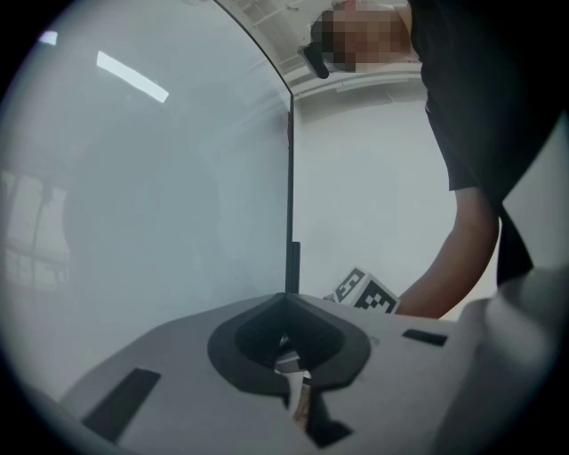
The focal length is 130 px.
Input: Tell me whether the spot at pixel <284, 171> is closer to the camera than the spot at pixel <287, 331>.
Options: No | Yes
Output: No
Input: When you look at this photo, can you tell me which of the two, the spot at pixel <324, 245> or the spot at pixel <276, 254>, is positioned farther away from the camera that took it?
Options: the spot at pixel <324, 245> | the spot at pixel <276, 254>
Output: the spot at pixel <324, 245>
Input: What depth does the camera see the spot at pixel <357, 211> at?
Options: 40.4 cm | 59.2 cm | 86.7 cm
Output: 86.7 cm
Input: I want to know how far the spot at pixel <382, 269> is from the camera.
Options: 127.3 cm | 70.2 cm | 38.7 cm
Output: 70.2 cm
Input: how far is it the spot at pixel <276, 254> to the spot at pixel <287, 331>
Options: 16.3 cm | 7.8 cm | 34.0 cm
Output: 16.3 cm
Input: Tell me the distance from the camera to the spot at pixel <292, 198>.
Options: 31.4 cm | 21.3 cm
Output: 31.4 cm
